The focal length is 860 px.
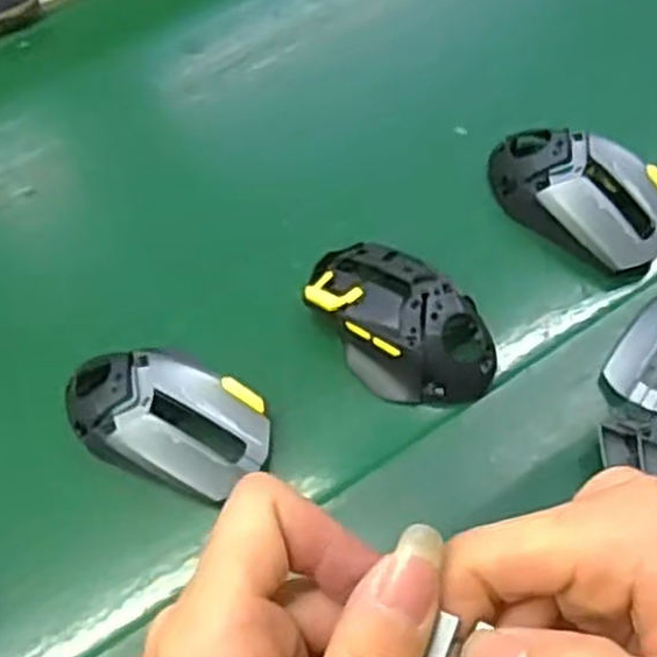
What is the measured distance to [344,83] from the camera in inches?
23.41

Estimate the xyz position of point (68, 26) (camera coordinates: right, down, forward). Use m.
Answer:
(-0.172, -0.197, 0.623)

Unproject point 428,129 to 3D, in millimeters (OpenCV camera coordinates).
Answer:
(66, -126, 580)

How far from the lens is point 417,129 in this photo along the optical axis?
580 mm

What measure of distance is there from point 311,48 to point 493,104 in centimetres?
12.7

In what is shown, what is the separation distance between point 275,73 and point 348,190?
0.323 feet

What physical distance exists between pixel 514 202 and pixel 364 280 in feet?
0.38

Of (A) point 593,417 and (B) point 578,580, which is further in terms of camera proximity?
(A) point 593,417

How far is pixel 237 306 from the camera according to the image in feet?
1.71

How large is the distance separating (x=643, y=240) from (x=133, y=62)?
0.34 metres

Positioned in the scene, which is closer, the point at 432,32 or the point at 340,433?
the point at 340,433

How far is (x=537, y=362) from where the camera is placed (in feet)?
1.60

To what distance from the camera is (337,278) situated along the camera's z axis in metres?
0.50

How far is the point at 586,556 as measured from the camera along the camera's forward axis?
0.604 feet

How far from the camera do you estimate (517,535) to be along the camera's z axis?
192 millimetres

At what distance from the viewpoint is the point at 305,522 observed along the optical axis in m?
0.20

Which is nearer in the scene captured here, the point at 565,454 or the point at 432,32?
the point at 565,454

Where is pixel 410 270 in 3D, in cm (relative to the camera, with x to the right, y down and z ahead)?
(4.7, -3.1, 49.2)

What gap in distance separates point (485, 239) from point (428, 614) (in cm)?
38.0

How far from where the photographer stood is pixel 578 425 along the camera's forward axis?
46.5 centimetres

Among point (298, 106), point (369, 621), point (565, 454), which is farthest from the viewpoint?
point (298, 106)

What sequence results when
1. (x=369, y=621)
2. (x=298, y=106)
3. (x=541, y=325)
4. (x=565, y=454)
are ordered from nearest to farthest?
1. (x=369, y=621)
2. (x=565, y=454)
3. (x=541, y=325)
4. (x=298, y=106)

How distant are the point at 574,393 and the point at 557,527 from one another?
295mm
